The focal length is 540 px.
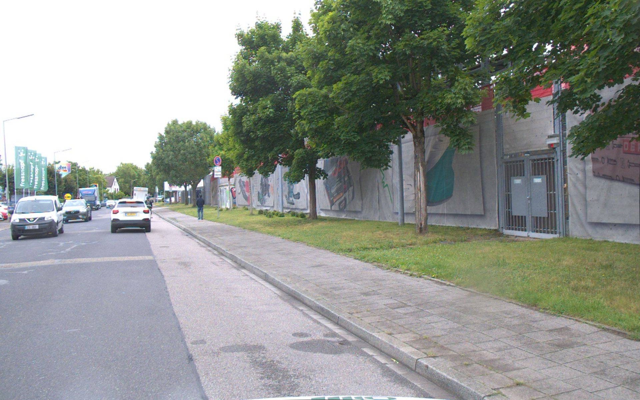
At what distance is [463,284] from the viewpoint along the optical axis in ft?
26.7

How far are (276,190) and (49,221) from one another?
17811 mm

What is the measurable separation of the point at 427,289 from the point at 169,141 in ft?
197

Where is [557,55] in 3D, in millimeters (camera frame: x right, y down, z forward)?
(3405, -1970, 7877)

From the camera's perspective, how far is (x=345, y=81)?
14879 mm

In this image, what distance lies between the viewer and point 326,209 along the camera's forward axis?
29067 millimetres

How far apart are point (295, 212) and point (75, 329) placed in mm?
25613

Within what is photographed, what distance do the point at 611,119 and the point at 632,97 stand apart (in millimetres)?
517

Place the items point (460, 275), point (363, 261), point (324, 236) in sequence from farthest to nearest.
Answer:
point (324, 236) → point (363, 261) → point (460, 275)

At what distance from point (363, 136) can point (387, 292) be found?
8.49 metres

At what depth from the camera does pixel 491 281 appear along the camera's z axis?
7.93m

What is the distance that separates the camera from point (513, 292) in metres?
7.34

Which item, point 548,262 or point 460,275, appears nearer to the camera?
point 460,275

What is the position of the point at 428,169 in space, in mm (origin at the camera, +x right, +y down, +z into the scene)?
(3650, -933, 19002)

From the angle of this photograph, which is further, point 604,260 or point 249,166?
point 249,166

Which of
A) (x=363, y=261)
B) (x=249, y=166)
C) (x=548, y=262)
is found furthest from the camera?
(x=249, y=166)

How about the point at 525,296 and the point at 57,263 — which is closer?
the point at 525,296

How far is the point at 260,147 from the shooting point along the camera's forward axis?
23.8 meters

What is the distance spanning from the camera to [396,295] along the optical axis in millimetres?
7825

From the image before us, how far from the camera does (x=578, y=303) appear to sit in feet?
20.9

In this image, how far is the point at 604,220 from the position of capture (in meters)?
12.0

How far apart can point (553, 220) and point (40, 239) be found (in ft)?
68.3

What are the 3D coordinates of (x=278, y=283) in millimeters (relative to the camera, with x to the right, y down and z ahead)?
(-853, 1507, 9795)
